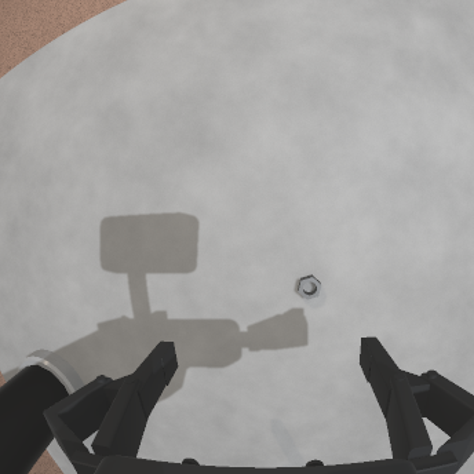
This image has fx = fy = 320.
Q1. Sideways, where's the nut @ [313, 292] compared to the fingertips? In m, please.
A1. Compared with the fingertips, the nut @ [313, 292] sits off to the side by 0.033 m to the right.

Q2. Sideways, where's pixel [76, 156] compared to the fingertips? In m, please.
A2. Compared with the fingertips, pixel [76, 156] sits off to the side by 0.168 m to the left.

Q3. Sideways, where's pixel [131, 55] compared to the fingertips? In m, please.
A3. Compared with the fingertips, pixel [131, 55] sits off to the side by 0.117 m to the left.

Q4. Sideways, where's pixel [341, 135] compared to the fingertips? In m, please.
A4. Compared with the fingertips, pixel [341, 135] sits off to the side by 0.052 m to the right.

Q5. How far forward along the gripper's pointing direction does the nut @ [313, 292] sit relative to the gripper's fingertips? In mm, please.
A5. Projected onto the approach axis, the distance from the fingertips to the nut @ [313, 292] comes to 86 mm.

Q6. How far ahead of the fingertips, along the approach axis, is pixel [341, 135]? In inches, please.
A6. Ignoring sideways offset, pixel [341, 135] is ahead of the fingertips along the tool axis by 3.7 in.

